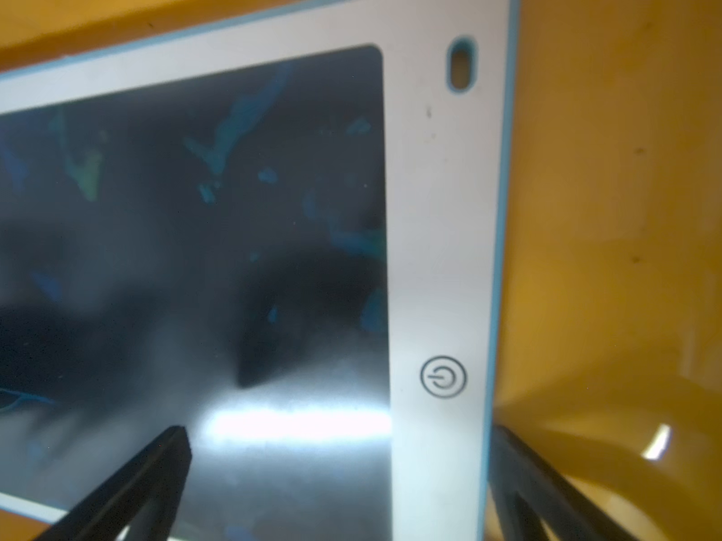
breadth of the power button at (444, 374) (millimeters) = 12
